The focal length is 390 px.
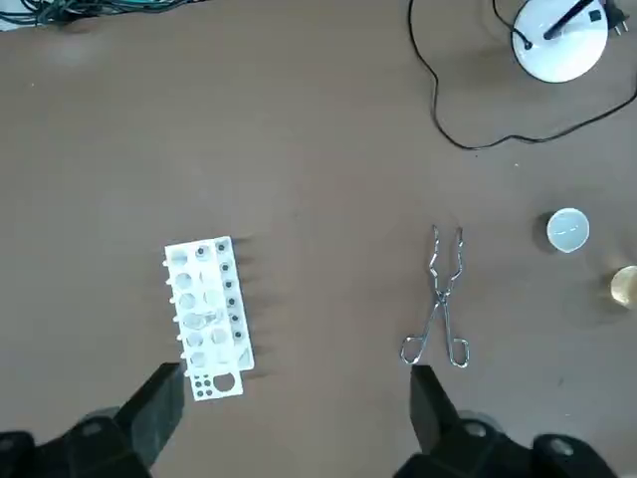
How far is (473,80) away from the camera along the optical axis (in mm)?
599

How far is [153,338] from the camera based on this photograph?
63.3 centimetres

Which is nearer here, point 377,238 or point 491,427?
point 491,427

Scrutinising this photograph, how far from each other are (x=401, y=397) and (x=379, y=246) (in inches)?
10.01

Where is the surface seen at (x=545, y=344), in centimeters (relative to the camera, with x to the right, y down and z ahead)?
(37.0, 16.3, 62.8)

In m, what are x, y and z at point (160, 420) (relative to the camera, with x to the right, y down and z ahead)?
(-0.050, 0.056, 0.121)

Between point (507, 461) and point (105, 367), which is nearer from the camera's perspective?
point (507, 461)

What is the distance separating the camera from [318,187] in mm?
614

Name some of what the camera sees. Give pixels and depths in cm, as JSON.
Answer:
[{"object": "white test tube rack", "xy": [206, 305], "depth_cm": 53.8}]

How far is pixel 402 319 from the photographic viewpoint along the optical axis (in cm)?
62.8

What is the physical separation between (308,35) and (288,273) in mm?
374

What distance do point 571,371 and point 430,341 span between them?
241mm

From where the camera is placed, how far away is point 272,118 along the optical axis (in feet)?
1.991

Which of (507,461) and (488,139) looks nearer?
(507,461)

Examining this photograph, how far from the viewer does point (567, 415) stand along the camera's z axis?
2.087 feet

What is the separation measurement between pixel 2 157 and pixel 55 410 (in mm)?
424

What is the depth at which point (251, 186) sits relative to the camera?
0.615 m

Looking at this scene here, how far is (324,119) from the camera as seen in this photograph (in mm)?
606
